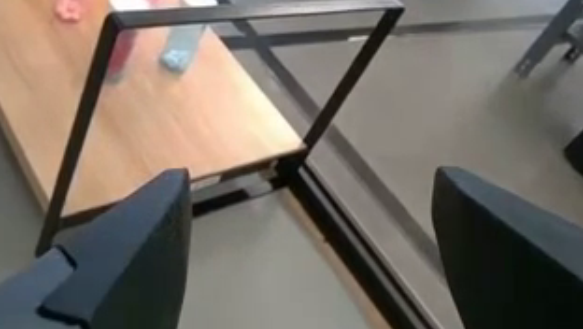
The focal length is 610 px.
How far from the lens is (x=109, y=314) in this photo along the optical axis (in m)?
0.068

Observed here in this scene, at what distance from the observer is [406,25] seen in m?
2.805

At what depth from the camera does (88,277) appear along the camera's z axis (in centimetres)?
6.9

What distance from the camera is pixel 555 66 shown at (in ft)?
10.419

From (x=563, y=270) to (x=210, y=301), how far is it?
337mm

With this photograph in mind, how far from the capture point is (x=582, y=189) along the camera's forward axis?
7.938ft

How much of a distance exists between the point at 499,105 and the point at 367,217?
3.748ft

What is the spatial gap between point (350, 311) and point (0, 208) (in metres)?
0.237

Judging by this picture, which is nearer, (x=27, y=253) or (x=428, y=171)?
(x=27, y=253)

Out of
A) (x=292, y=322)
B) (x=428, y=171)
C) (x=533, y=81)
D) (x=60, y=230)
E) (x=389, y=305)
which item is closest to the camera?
(x=60, y=230)

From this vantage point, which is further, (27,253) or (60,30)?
(60,30)

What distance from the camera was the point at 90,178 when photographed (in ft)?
1.166

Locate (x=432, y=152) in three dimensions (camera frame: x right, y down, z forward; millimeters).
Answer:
(495, -47, 2175)

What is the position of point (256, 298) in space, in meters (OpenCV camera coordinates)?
(-0.023, 0.086, 0.407)

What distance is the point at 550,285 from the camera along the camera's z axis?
0.074m

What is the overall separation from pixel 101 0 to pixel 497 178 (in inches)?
77.96

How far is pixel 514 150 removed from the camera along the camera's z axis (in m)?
2.420

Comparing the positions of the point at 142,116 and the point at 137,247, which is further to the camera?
the point at 142,116

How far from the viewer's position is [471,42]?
2.966 metres

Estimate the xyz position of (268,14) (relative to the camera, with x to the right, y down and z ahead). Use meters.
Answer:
(-0.012, -0.077, 0.304)

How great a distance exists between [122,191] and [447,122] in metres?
2.123

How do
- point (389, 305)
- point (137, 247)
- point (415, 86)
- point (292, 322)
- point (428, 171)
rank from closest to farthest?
point (137, 247) < point (292, 322) < point (389, 305) < point (428, 171) < point (415, 86)

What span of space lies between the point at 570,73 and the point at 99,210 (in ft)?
10.713
